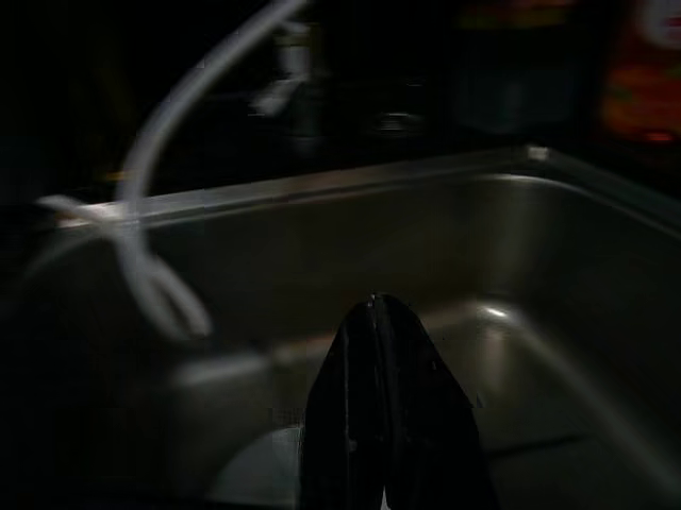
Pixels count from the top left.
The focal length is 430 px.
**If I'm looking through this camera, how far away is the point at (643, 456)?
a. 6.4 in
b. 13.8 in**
b.

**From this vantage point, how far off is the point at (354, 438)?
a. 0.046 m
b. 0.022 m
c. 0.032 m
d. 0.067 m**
d.

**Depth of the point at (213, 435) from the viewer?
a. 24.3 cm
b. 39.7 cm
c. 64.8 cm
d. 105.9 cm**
b.

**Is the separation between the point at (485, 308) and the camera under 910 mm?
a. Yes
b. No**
a.

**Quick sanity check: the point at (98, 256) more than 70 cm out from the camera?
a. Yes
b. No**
b.

